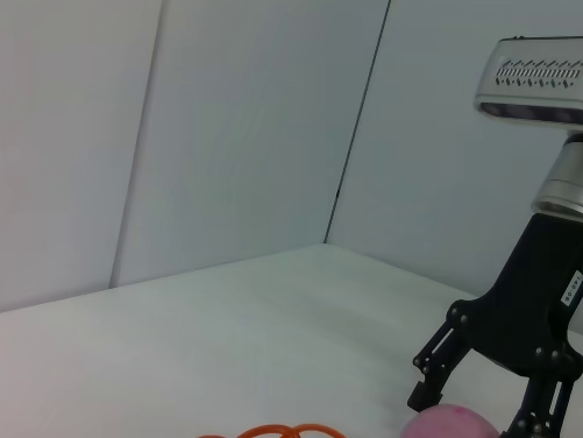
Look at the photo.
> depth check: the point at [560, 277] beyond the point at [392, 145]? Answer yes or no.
No
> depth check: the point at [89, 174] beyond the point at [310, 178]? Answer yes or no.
No
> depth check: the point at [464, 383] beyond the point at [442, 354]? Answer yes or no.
Yes
